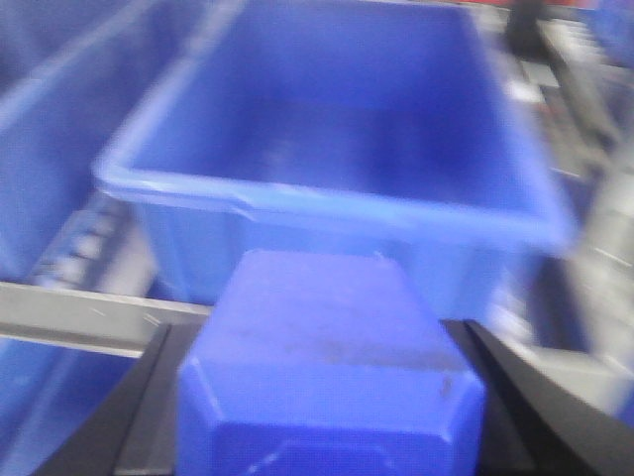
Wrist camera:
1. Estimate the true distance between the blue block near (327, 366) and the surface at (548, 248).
13.6 inches
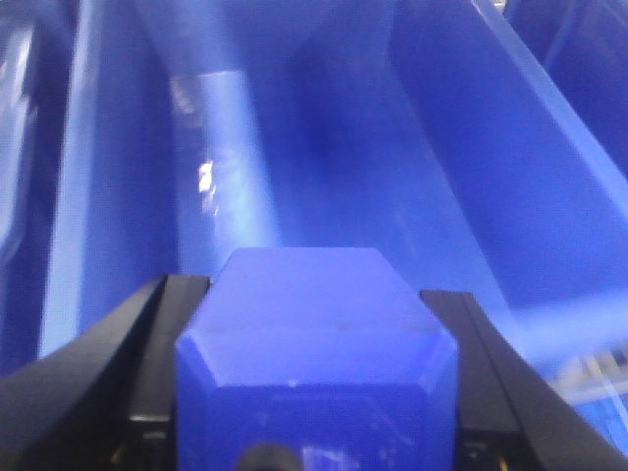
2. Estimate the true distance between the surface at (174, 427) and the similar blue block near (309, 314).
1.1 inches
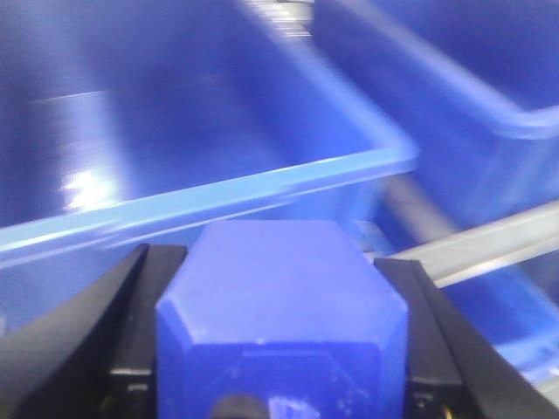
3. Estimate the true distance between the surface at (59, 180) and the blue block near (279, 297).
22.1 inches
